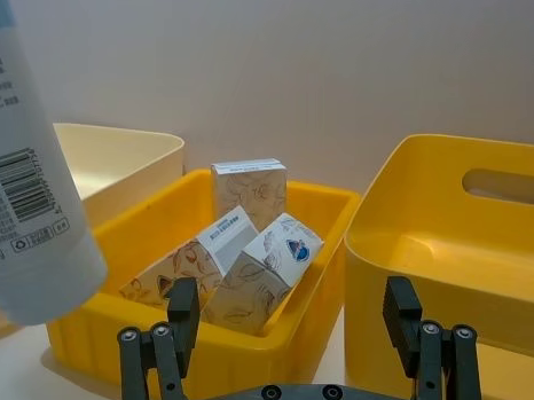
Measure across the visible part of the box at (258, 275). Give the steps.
Physical size ≈ 3.4 cm
Edge pixels: (236, 259), (285, 296)
Size in pixels = √((285 - 236)² + (296 - 259)²) = 61 px
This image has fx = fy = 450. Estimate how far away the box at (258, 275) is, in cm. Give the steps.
Depth = focal length × physical size / size in pixels = 450 × 3.4 / 61 = 25.1 cm
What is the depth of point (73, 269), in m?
0.190
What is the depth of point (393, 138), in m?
0.473
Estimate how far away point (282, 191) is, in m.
0.394
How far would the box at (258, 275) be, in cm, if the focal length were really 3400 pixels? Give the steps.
Depth = focal length × physical size / size in pixels = 3400 × 3.4 / 61 = 189.5 cm
